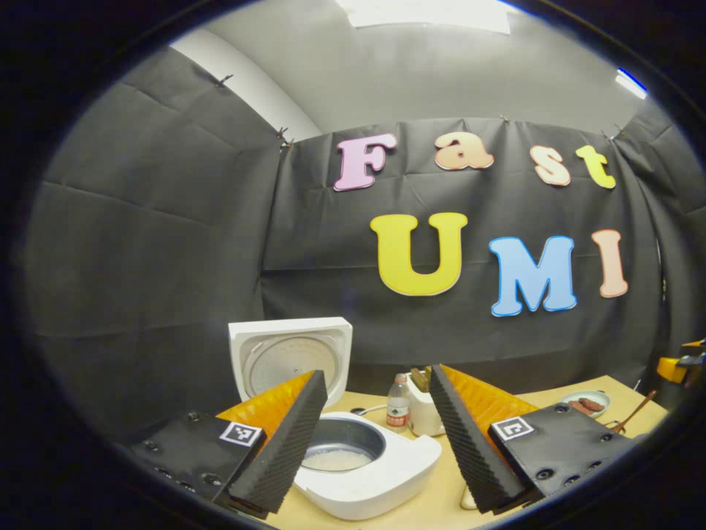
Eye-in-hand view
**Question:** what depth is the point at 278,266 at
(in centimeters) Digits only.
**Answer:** 103.2

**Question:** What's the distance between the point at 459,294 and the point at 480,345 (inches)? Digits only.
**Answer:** 8.8

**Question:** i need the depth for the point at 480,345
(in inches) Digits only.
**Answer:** 26.5

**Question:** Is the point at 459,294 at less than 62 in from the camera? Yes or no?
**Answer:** yes

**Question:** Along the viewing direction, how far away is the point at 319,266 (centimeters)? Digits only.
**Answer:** 95.6

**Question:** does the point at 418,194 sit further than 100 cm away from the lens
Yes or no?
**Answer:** no

